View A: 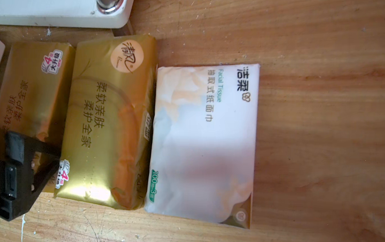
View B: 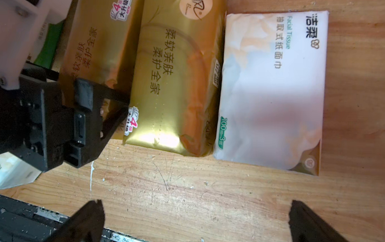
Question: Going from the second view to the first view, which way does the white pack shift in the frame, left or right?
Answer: left

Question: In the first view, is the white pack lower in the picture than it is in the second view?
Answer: yes

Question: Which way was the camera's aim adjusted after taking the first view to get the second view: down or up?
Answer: down

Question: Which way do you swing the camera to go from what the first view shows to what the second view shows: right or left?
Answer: left

